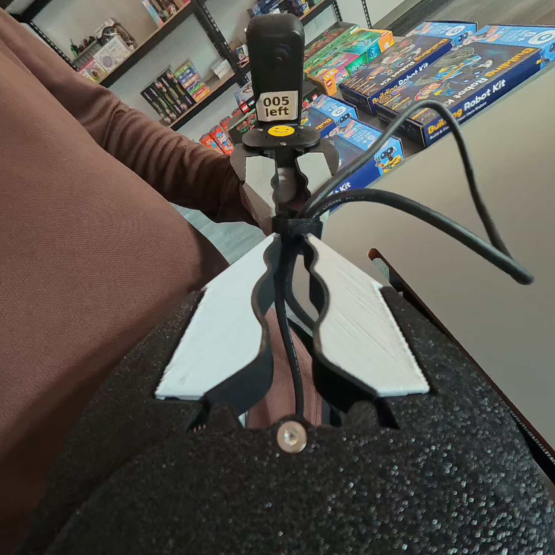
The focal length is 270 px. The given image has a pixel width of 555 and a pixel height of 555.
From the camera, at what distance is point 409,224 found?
1.562 feet

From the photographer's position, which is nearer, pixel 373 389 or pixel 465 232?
pixel 373 389

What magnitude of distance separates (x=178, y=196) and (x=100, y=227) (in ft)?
0.689

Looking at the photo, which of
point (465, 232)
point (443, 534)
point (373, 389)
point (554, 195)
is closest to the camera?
point (443, 534)

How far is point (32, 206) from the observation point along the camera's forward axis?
170 millimetres

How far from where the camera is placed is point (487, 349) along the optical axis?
0.321 m

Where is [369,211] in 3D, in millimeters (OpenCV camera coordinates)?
(197, -141, 547)

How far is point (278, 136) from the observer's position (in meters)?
0.245

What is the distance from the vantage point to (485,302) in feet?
1.138

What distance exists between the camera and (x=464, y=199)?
0.439m

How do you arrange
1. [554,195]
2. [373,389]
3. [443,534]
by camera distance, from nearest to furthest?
[443,534], [373,389], [554,195]

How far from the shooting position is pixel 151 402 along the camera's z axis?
0.065 metres

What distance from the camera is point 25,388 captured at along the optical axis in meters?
0.148

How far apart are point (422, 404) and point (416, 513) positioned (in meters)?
0.023

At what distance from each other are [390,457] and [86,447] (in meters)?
0.059

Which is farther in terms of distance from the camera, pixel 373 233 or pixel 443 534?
pixel 373 233

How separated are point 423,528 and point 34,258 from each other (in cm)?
20.6

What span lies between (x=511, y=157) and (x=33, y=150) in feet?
2.068

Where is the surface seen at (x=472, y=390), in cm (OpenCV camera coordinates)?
(4.7, 2.7, 6.3)

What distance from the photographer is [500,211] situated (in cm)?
39.6

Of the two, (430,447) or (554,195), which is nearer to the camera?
(430,447)

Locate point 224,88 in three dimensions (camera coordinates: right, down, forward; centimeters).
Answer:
(-46.1, -171.1, 236.9)

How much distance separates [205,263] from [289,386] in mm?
159
